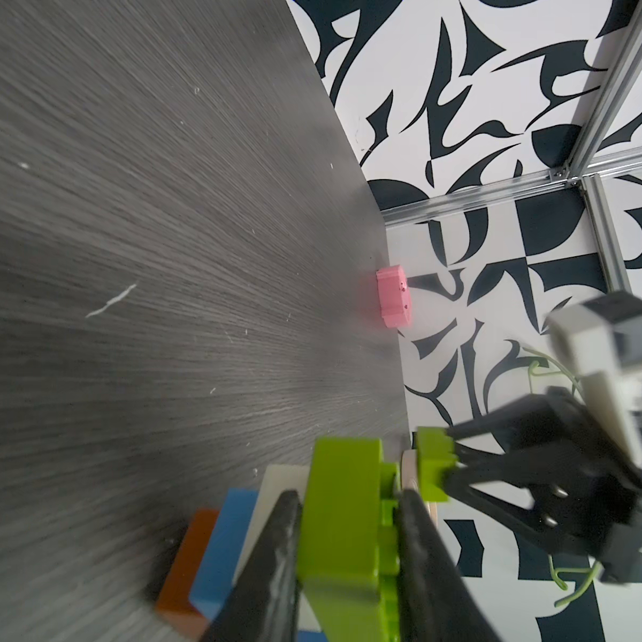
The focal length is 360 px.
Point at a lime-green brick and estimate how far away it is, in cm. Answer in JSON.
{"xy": [348, 558], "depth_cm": 7.5}
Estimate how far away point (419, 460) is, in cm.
22.3
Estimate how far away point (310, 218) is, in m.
0.340
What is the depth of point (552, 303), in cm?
74.7
